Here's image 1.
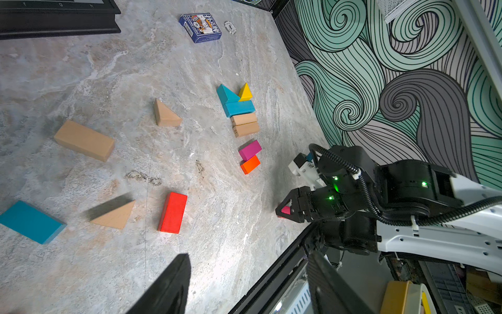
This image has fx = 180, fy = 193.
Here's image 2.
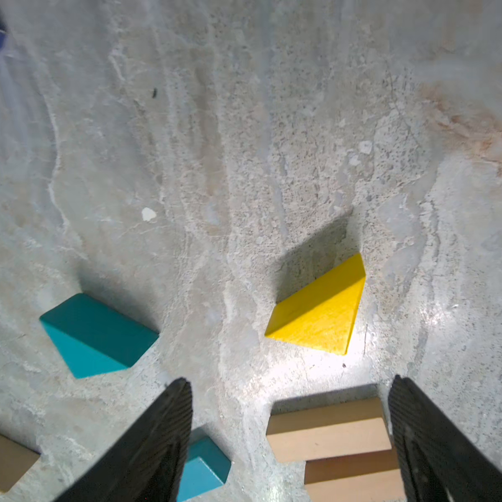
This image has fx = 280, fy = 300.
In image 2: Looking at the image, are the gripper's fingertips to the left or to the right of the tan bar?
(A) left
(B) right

(A) left

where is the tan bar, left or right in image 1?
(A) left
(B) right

(A) left

